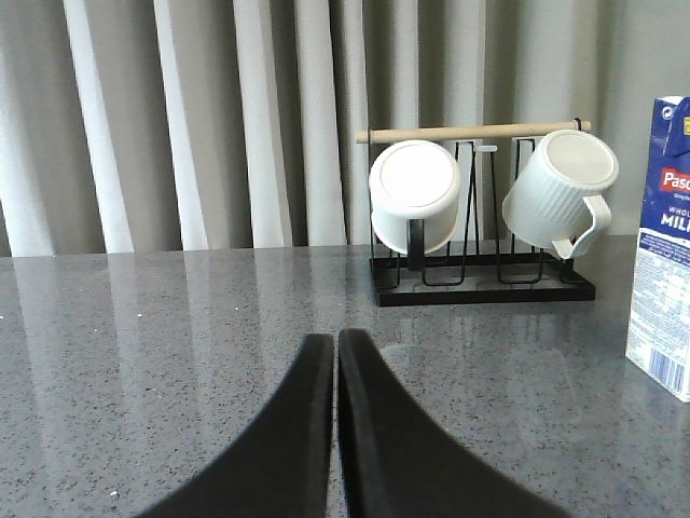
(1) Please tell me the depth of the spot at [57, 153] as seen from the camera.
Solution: Around 30.6 inches.
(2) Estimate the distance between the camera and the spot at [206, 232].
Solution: Estimated at 30.3 inches.
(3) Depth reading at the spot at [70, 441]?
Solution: Looks like 13.5 inches.
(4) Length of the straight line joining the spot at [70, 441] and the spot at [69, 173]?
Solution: About 21.8 inches, straight-line.
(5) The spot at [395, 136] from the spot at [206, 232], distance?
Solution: It's about 13.7 inches.
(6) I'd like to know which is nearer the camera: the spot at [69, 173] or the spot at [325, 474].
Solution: The spot at [325, 474], I think.
